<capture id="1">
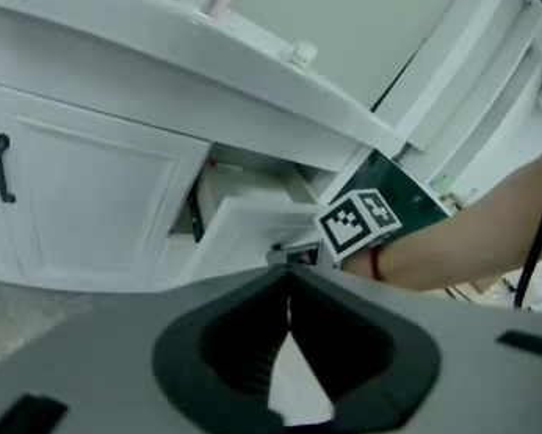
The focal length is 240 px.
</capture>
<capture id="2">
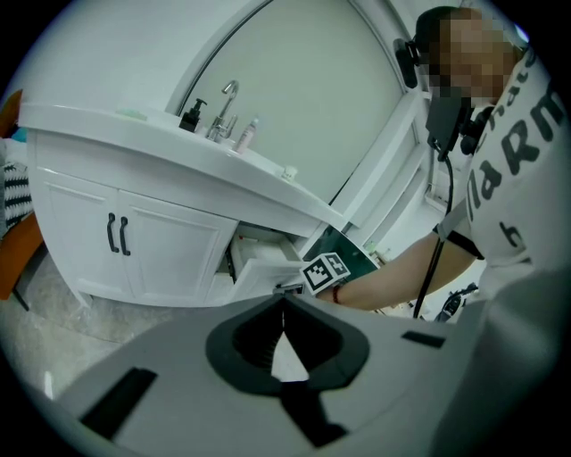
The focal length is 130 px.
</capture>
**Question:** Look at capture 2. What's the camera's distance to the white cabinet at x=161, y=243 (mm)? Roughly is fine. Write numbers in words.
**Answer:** Two hundred sixty-eight millimetres.

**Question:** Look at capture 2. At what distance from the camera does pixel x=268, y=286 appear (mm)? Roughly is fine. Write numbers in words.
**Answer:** Three hundred sixty-three millimetres.

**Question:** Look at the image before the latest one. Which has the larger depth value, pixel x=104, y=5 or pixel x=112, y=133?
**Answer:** Pixel x=112, y=133.

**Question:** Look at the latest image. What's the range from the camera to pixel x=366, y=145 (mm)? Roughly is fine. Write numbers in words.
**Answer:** One thousand one hundred thirty-six millimetres.

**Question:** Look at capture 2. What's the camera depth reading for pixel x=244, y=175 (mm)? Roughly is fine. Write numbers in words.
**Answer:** Two hundred thirty-eight millimetres.

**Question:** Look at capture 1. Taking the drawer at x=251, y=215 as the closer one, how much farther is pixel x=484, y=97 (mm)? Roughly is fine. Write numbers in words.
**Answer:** One thousand sixty millimetres.

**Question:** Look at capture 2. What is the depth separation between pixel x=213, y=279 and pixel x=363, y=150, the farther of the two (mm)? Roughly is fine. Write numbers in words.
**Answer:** Seven hundred thirty-three millimetres.

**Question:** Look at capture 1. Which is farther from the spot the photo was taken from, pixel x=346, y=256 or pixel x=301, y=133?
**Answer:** Pixel x=301, y=133.

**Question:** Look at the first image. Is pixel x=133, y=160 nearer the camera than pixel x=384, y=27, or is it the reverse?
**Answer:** Pixel x=133, y=160.

